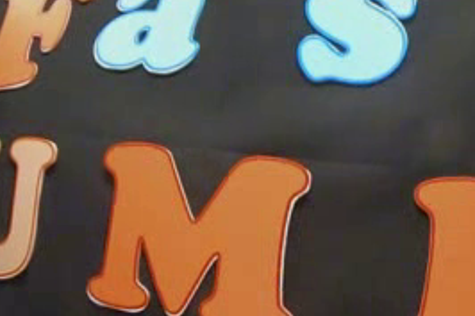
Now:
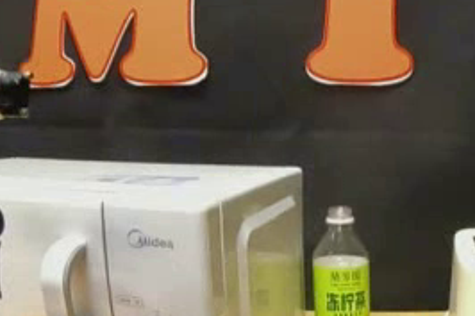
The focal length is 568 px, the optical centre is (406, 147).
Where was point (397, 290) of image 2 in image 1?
out of view
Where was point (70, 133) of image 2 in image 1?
out of view
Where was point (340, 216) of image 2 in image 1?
out of view
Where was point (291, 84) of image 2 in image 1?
out of view
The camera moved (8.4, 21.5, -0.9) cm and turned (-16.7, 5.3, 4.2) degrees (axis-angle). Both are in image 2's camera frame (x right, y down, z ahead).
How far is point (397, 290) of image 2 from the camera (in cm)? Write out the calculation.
Match in image 1: out of view, so can't triangulate
Depth by eye ≈ 86.4 cm
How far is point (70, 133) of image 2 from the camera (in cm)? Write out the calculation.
Match in image 1: out of view, so can't triangulate
Depth by eye ≈ 83.2 cm
